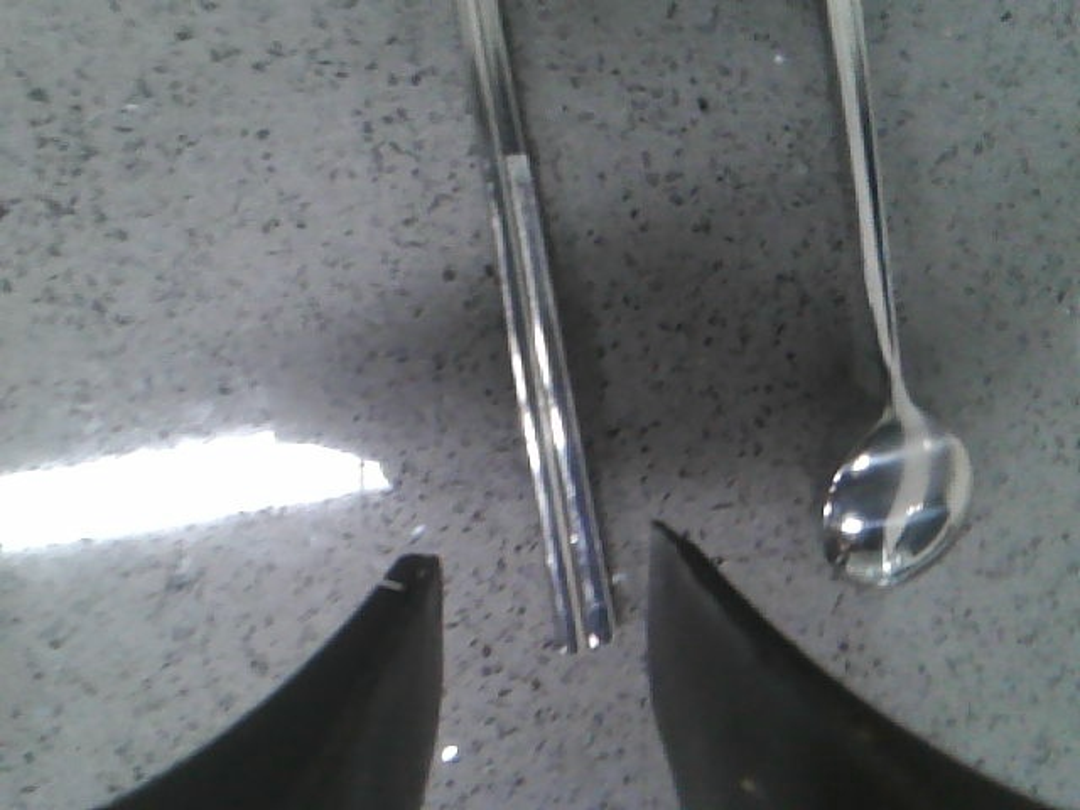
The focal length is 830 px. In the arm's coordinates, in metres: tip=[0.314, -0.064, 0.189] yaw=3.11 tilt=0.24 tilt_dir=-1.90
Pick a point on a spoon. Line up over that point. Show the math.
Spoon: pixel (898, 496)
Going straight down, the gripper lands at: (528, 479)
Offset right in the image ~ 0.089 m
Offset up in the image ~ -0.007 m
Image right, in the arm's axes = (cos(yaw), sin(yaw)) = (cos(3.11), sin(3.11)) = (-1.000, 0.032)
Image up, in the arm's axes = (-sin(yaw), cos(yaw)) = (-0.032, -1.000)
Move = offset right * image right + offset up * image up = 0.089 * (-1.000, 0.032) + (-0.007) * (-0.032, -1.000) = (-0.089, 0.010) m
Goal = tip + move = (0.314, -0.064) + (-0.089, 0.010) = (0.225, -0.054) m
Length of the move = sqrt((-0.089)**2 + 0.010**2) = 0.090 m
Already lined up (within 0.02 m)? 0.090 >= 0.02, so no
